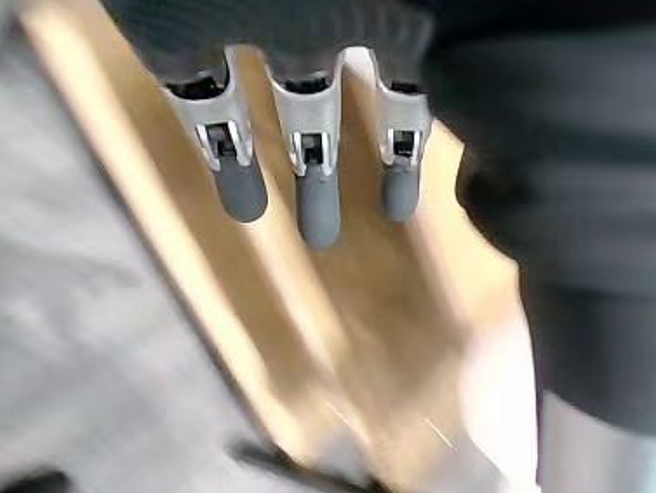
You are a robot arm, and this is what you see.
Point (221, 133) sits 14.6cm from the camera.
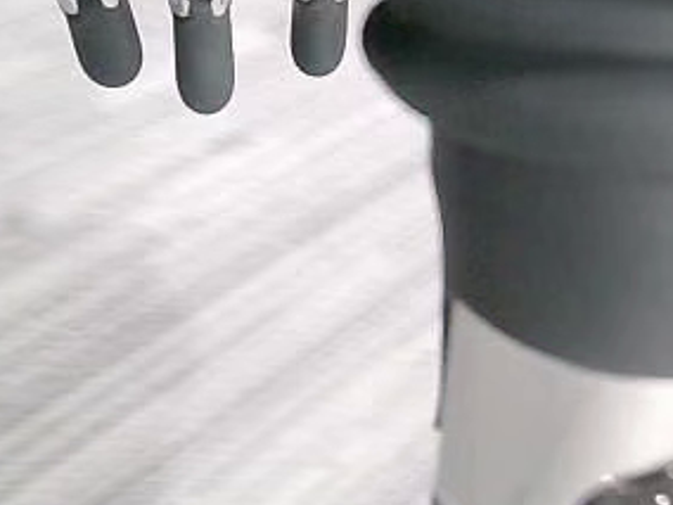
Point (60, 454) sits 51.0cm from the camera.
